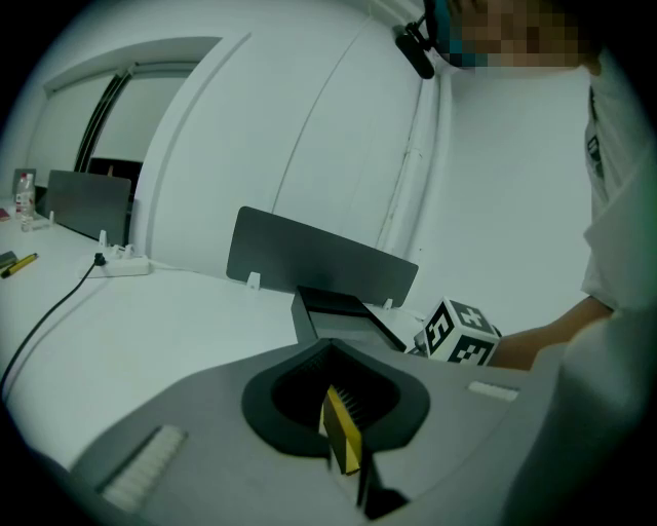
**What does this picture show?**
A wide-angle view from a gripper over a white desk with dark grey divider panels, a power strip and a cube with black-and-white markers, with a person in a light top standing at the right.

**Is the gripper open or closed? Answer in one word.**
Unclear

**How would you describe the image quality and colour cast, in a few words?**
Fisheye view, dark corners, greenish tint

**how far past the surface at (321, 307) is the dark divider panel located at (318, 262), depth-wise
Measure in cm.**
around 17.6 centimetres

